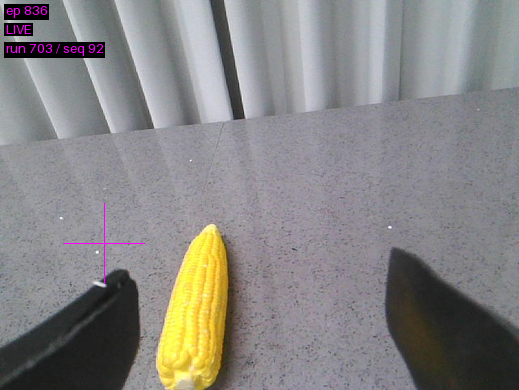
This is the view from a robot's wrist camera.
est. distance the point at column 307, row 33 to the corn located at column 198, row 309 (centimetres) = 50.7
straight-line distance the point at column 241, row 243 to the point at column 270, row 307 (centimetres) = 9.8
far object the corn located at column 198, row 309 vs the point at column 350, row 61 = point at column 350, row 61
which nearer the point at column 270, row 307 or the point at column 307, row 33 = point at column 270, row 307
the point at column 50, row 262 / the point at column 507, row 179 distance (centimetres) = 54.5
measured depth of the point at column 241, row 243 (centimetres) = 44.9
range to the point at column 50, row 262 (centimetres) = 46.7
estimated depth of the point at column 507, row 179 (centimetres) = 47.8
